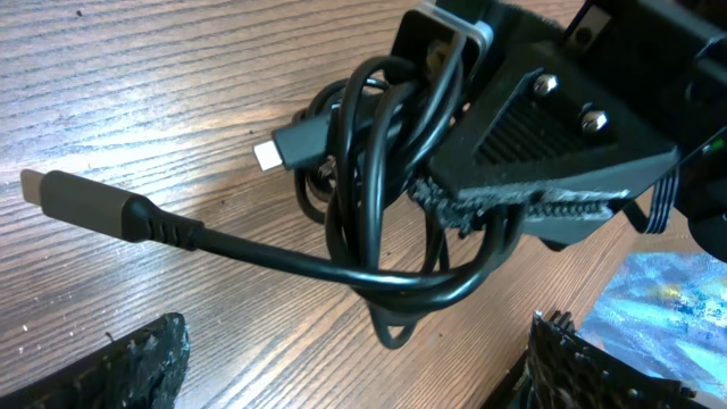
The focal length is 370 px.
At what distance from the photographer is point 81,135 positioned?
0.684 feet

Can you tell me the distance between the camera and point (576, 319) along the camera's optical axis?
0.57 m

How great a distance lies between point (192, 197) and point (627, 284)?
3.233 feet

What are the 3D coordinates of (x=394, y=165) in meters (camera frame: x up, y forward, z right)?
(0.011, 0.107, 0.009)

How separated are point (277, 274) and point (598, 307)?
96.7cm

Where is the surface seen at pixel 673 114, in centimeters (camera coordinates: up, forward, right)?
(2.9, 11.7, 9.9)

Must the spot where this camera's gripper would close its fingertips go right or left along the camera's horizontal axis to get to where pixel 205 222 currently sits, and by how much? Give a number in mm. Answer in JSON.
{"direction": "left", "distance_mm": 106}

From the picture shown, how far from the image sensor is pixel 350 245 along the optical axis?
0.10 metres

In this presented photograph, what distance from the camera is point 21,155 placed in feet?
0.63

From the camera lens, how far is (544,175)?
10.4cm

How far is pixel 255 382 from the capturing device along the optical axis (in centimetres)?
25.7

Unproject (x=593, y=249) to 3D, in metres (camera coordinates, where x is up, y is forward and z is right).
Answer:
(-0.076, 0.628, 0.392)

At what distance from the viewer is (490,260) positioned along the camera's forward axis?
10.1 cm

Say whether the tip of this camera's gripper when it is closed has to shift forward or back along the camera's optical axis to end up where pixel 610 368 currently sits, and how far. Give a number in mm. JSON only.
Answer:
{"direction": "back", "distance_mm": 28}

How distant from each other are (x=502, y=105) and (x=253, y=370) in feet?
0.78

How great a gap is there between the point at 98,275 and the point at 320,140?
0.18 m

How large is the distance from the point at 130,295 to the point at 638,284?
1008 mm

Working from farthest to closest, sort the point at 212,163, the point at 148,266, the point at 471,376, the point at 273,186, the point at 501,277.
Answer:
1. the point at 501,277
2. the point at 471,376
3. the point at 273,186
4. the point at 212,163
5. the point at 148,266

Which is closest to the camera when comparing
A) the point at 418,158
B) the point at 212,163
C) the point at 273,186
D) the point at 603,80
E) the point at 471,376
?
the point at 418,158

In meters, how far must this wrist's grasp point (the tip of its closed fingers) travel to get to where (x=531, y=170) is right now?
0.07

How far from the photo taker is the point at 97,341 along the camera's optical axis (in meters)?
0.20

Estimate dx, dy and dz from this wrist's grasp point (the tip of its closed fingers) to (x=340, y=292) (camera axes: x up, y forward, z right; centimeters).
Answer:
(-3.9, 21.2, -1.9)

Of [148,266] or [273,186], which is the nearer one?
[148,266]

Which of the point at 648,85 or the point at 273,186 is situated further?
the point at 273,186

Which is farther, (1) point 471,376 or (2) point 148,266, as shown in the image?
(1) point 471,376

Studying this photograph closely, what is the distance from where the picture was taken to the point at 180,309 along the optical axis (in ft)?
0.76

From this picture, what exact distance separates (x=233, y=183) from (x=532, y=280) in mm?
413
